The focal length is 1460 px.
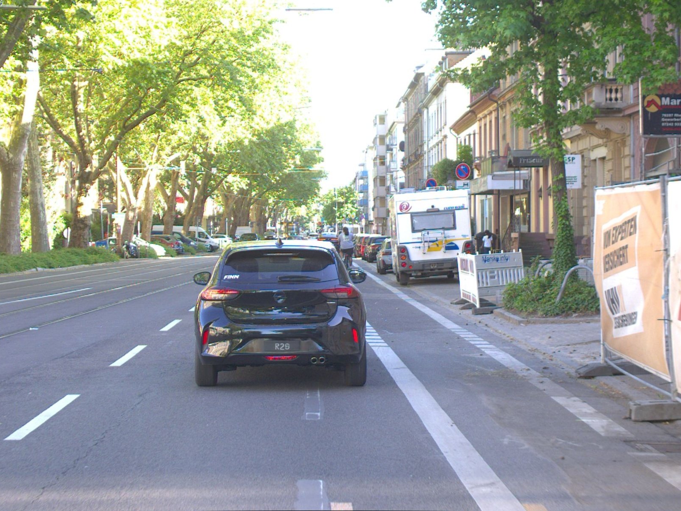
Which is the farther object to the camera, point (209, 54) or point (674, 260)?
point (209, 54)

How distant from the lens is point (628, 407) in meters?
13.3

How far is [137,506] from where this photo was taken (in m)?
8.27

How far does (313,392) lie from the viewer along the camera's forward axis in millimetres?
14137

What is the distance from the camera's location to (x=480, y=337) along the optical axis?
2170 cm

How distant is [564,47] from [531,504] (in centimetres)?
1727

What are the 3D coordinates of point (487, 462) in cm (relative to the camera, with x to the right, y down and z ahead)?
(100, 140, 994)

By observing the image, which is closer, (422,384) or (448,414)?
(448,414)

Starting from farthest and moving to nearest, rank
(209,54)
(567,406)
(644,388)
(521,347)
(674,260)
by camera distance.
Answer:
1. (209,54)
2. (521,347)
3. (644,388)
4. (567,406)
5. (674,260)

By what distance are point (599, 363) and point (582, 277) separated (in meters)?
8.02

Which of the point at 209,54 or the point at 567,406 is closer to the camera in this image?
the point at 567,406

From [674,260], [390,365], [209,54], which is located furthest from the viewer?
[209,54]

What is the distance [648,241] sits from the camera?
13175mm

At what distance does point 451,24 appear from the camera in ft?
87.6

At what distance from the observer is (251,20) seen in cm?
7125

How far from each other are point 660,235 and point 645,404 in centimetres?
175

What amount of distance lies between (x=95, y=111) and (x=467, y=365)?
63276mm

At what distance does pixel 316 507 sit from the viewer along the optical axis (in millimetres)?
8301

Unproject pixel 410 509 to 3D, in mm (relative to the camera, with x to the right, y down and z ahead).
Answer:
(394, 1416, 8200)

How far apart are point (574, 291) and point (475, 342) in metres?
3.93

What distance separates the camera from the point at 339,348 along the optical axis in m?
13.5

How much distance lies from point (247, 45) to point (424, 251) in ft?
107

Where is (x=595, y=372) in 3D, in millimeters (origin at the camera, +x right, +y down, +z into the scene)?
(2722, 1242, 15619)
